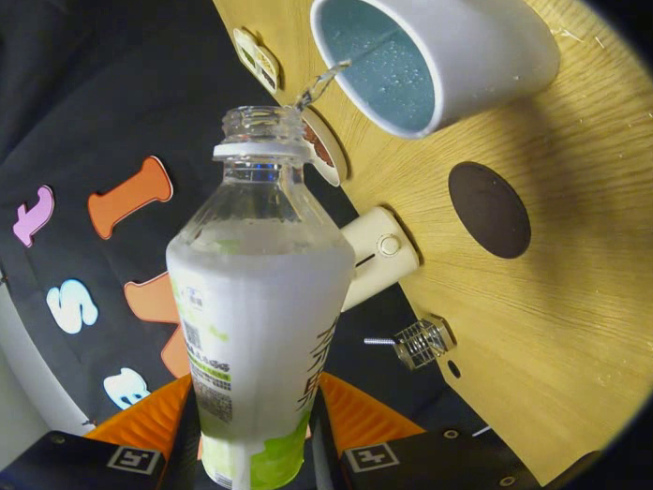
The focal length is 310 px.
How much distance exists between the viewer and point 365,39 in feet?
0.318

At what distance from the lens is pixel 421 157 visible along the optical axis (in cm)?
27.6

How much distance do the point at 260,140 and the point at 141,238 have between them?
0.852 m

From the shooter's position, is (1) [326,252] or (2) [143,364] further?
(2) [143,364]

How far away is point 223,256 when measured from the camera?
73mm

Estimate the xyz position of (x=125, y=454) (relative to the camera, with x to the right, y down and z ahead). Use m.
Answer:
(-0.050, 0.069, 0.052)

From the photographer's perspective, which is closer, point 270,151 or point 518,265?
point 270,151

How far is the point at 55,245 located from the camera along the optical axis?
784 millimetres

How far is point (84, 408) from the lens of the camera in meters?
0.843

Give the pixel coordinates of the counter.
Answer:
(585, 271)

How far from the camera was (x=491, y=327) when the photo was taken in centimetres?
32.7

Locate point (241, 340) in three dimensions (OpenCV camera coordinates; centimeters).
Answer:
(-2.2, 3.0, 7.8)

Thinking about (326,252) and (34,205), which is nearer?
(326,252)

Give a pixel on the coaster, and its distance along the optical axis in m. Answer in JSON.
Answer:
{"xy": [488, 211], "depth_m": 0.222}

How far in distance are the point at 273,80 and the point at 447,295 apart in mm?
517

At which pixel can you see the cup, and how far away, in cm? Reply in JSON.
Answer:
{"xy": [472, 54], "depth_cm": 5.9}

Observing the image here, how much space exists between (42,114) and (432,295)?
1559mm

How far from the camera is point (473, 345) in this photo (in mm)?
420

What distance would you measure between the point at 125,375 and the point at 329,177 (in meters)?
0.972

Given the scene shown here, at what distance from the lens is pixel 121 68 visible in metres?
0.757
